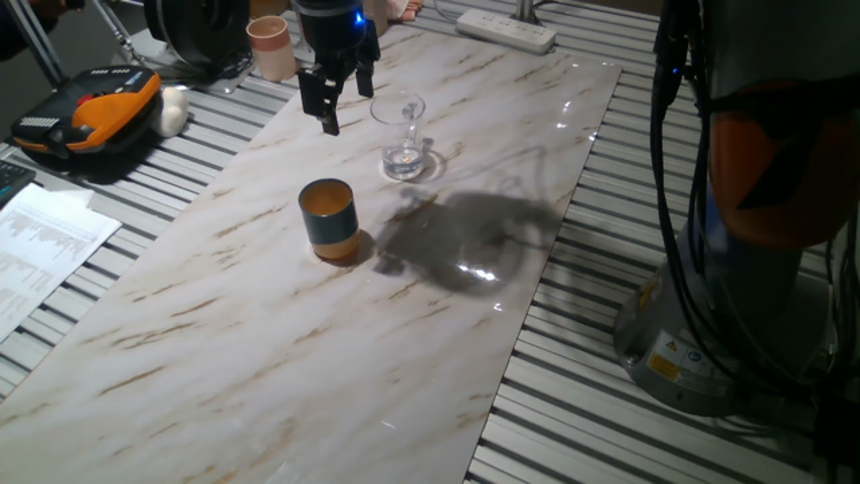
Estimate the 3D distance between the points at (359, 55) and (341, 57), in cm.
2.9
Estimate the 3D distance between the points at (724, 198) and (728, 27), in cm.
13.6
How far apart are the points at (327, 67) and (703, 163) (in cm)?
43.5
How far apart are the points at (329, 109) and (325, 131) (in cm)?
3.8
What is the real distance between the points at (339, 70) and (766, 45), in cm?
47.1
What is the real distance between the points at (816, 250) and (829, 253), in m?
0.012
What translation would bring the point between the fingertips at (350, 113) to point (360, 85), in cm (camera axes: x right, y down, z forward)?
1.3, -4.2, 1.6
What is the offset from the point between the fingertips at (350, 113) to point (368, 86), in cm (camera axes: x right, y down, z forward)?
2.4, -3.9, 1.0
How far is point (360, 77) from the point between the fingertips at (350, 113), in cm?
5.2
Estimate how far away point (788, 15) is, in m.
0.440
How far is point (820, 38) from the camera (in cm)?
43.7
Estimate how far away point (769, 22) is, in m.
0.448
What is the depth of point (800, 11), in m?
0.435
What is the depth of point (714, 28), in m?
0.485
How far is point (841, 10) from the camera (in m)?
0.428
